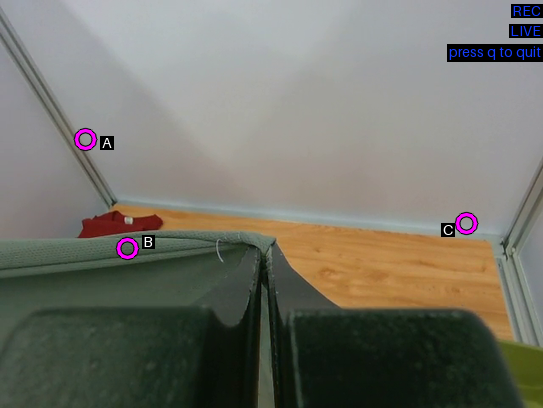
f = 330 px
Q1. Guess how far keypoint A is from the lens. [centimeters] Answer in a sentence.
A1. The depth is 98.0 cm.

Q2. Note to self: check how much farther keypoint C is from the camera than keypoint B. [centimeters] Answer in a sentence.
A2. It's 60.5 cm farther away.

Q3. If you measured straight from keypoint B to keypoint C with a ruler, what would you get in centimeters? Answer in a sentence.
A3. The distance is about 82.4 cm.

